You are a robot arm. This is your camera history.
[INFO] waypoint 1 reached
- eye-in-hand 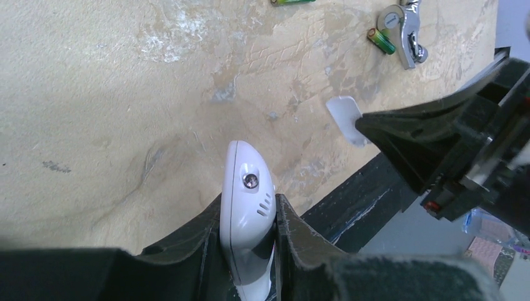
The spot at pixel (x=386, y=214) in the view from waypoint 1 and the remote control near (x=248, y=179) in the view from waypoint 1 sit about 33.1 cm from each other.
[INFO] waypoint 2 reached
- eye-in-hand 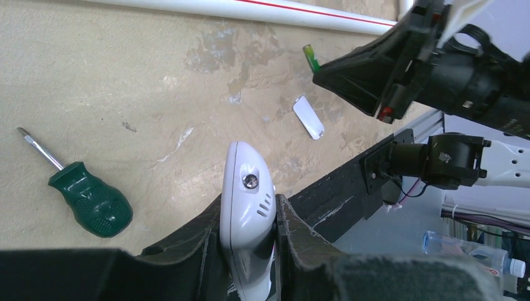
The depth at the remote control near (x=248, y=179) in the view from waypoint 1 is 9.7 cm.
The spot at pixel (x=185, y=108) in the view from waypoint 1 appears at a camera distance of 18.2 cm.
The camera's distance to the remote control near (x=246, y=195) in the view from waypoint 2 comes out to 9.3 cm.
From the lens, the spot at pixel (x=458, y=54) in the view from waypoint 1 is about 41.4 cm away.
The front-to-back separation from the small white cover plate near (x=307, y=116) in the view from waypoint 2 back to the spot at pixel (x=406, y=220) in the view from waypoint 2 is 23.0 cm.
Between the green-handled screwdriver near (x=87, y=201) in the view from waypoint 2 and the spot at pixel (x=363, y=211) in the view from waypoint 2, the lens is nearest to the green-handled screwdriver near (x=87, y=201) in the view from waypoint 2.
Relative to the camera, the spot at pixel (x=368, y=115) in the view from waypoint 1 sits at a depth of 22.8 cm.
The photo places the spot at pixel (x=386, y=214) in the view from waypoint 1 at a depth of 37.1 cm.
